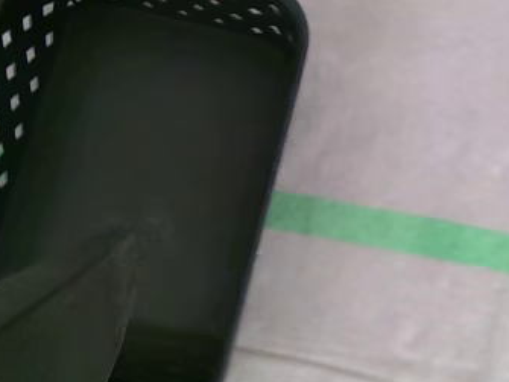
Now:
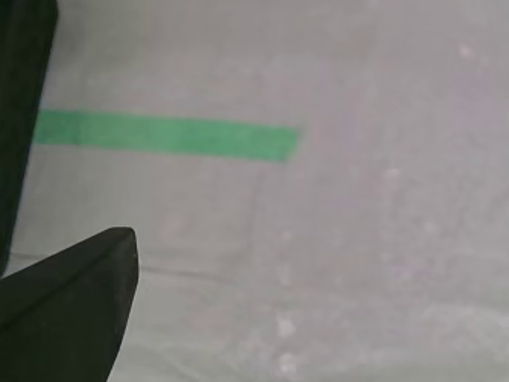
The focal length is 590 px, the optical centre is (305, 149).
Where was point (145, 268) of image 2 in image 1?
[372, 378]
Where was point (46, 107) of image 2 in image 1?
[278, 189]
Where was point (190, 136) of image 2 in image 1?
[429, 237]
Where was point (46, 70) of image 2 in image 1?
[281, 149]
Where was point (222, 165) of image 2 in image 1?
[462, 273]
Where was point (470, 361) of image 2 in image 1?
out of view
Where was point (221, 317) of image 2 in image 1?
out of view
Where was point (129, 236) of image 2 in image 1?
on the gripper
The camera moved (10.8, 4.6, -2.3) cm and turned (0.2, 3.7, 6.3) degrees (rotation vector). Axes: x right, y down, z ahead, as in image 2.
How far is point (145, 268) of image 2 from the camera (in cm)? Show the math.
Same point in image 1: (372, 378)
Lens distortion: small
Without the rotation = (372, 378) rotated by (-0.2, -3.7, -6.3) degrees = (358, 372)
Parallax in x = 358 - 145 = 213 px
Pixels from centre = 358 - 305 = 53 px
Depth = (focal length · move right - pixels from centre · move ahead) / parallax = (590 · 10.8 - 53 · (-2.3)) / 213 = (6372 - (-121.9)) / 213 = 6493.9 / 213 = 30.5 cm
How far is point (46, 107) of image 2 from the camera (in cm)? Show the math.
Same point in image 1: (278, 189)
Lens distortion: small
Without the rotation = (278, 189) rotated by (-0.2, -3.7, -6.3) degrees = (244, 196)
Parallax in x = 244 - 46 = 198 px
Pixels from centre = 244 - 305 = -61 px
Depth = (focal length · move right - pixels from centre · move ahead) / parallax = (590 · 10.8 - (-61) · (-2.3)) / 198 = (6372 - 140.3) / 198 = 6231.7 / 198 = 31.5 cm
